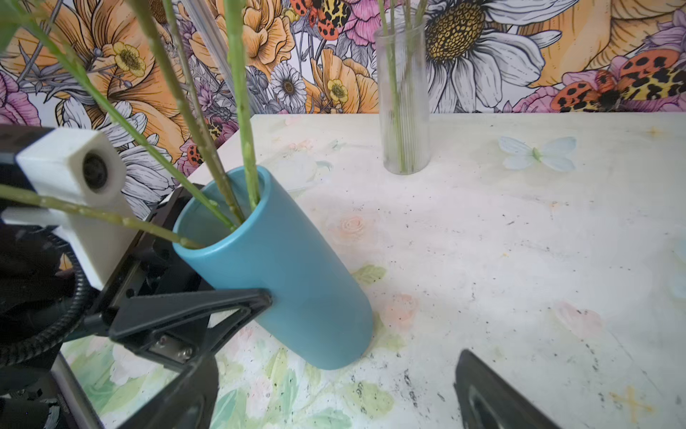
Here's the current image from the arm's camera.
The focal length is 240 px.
Input: Which has the lower depth value, the surface at x=87, y=41 or the surface at x=95, y=240?
Output: the surface at x=95, y=240
Input: Along the optical axis, what's the offset from the surface at x=155, y=347 to the surface at x=552, y=266? Roughly is fine. Spell it out.
Output: thirteen centimetres
Input: Tell me if the surface at x=566, y=342 is nearer to the camera than 15 centimetres. Yes or no?
Output: no
Input: What's the camera's distance to the surface at x=178, y=246? Roughly is fine. Spell it out.
Output: fourteen centimetres
Input: Compute the depth of the surface at x=616, y=380 in camera coordinates. Roughly is fine. Spell it out.
Output: twenty-one centimetres
Input: Next, the distance between the surface at x=155, y=347 and the surface at x=178, y=246. Roughly is fine. Spell it out.
Output: six centimetres
